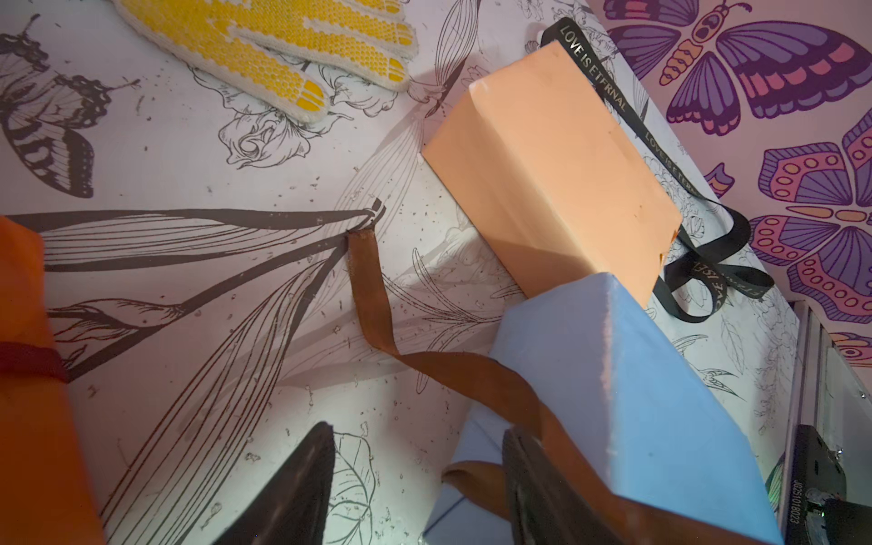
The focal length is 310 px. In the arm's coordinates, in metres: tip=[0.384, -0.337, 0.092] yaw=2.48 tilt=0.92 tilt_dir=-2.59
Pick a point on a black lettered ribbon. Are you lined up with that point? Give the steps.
Black lettered ribbon: at (707, 264)
Spot straight below the gripper: (359, 421)
Gap right in the image ≈ 0.360 m
Gap up in the image ≈ 0.131 m
Image right, in the arm's axes = (cos(yaw), sin(yaw)) = (cos(2.48), sin(2.48)) = (-0.789, 0.614)
Image up, in the arm's axes = (-sin(yaw), cos(yaw)) = (-0.614, -0.789)
Move = gap right × image right + gap up × image up = 0.360 × (-0.789, 0.614) + 0.131 × (-0.614, -0.789) = (-0.364, 0.118) m
Target = tip + move = (0.384, -0.337) + (-0.364, 0.118) = (0.020, -0.219) m
Distance to move = √((-0.364)² + 0.118²) = 0.383 m
Lined up (within 0.02 m)? 0.383 ≥ 0.02, so no
